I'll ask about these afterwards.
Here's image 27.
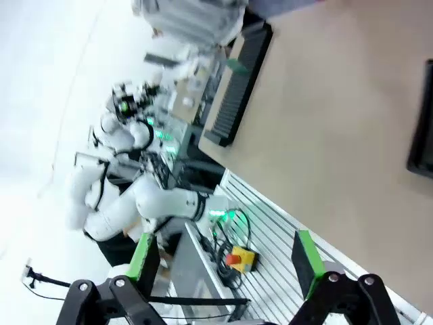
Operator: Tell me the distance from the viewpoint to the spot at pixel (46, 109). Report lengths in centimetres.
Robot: 415.1 cm
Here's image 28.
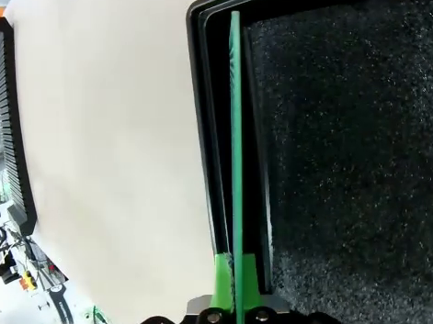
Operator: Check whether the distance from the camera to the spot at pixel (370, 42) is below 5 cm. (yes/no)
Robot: no
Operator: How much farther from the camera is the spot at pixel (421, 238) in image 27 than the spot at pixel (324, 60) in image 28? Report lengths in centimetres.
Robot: 12.6 cm
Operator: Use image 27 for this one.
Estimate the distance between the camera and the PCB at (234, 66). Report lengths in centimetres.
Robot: 86.7 cm
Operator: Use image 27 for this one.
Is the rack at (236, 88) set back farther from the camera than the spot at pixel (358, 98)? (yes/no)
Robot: yes
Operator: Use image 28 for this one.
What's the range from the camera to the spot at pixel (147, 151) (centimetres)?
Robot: 27.2 cm
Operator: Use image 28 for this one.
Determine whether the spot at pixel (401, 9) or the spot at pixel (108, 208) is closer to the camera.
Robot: the spot at pixel (401, 9)
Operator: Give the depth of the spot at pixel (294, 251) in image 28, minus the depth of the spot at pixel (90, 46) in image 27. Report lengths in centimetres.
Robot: -393.6 cm
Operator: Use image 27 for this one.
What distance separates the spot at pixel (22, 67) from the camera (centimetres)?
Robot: 355.5 cm
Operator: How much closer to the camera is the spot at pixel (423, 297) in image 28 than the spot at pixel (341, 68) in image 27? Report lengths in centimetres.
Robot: 35.9 cm
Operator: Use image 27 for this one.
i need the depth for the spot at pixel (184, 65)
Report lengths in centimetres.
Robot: 241.8 cm
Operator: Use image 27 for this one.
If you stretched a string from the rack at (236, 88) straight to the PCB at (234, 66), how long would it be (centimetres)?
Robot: 8.6 cm
